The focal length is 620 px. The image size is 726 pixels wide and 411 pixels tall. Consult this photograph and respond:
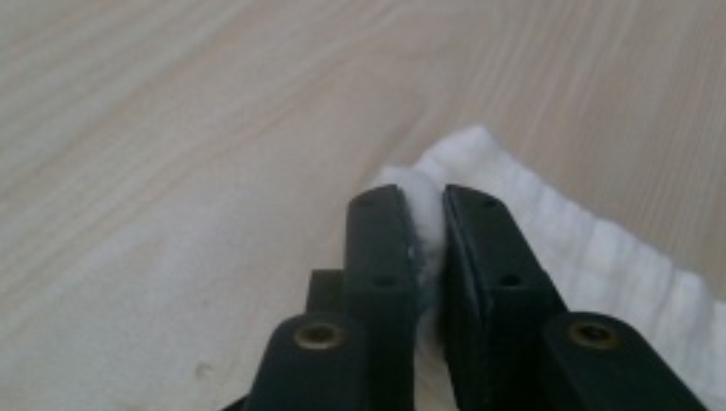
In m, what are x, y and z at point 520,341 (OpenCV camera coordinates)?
(0.019, 0.017, 0.075)

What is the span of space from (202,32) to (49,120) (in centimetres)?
4.9

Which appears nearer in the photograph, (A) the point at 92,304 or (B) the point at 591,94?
(A) the point at 92,304

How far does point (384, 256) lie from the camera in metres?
0.085

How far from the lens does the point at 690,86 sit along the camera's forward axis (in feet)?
0.771

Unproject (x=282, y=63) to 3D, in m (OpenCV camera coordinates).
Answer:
(-0.023, -0.041, 0.175)

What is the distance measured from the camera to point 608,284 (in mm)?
162

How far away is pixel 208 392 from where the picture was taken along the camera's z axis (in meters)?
0.126

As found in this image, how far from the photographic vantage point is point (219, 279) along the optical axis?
13.8 centimetres

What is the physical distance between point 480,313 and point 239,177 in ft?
0.300

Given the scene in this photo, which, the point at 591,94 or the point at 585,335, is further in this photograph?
the point at 591,94

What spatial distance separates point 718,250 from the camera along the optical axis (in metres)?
0.195

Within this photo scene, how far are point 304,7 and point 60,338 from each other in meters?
0.119

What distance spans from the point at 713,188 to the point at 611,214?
0.049 m

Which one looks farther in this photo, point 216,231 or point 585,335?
point 216,231

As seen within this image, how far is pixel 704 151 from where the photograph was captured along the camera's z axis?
218mm

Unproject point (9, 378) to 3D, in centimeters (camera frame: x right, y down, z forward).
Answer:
(-6.7, 3.3, 11.6)

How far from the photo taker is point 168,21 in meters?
0.170

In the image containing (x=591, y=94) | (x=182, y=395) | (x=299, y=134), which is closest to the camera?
(x=182, y=395)

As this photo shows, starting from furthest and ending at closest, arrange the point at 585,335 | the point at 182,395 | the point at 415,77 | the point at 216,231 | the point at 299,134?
the point at 415,77 → the point at 299,134 → the point at 216,231 → the point at 182,395 → the point at 585,335

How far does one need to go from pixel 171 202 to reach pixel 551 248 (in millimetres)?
98

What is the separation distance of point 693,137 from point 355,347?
0.197m

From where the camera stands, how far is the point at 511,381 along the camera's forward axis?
76 millimetres
